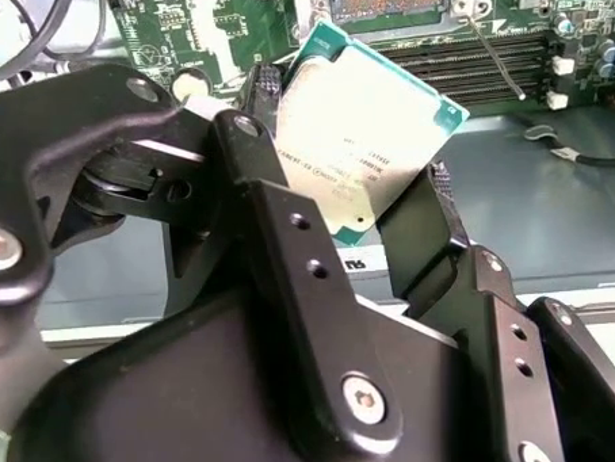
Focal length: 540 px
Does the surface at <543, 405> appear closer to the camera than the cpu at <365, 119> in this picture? Yes
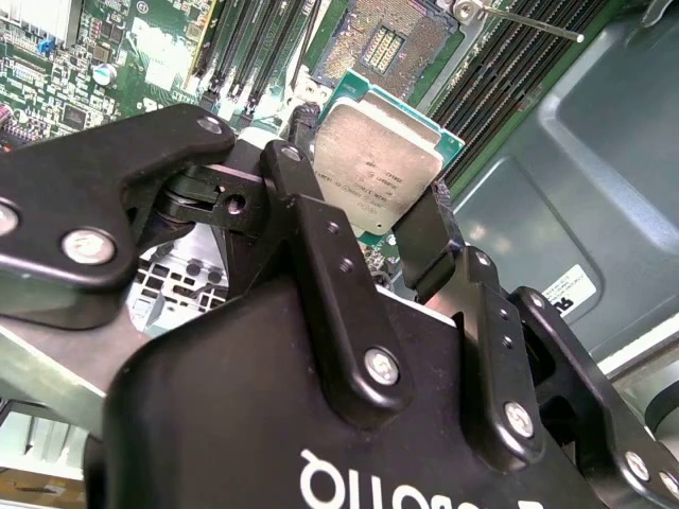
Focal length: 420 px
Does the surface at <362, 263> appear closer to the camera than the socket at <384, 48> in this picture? Yes
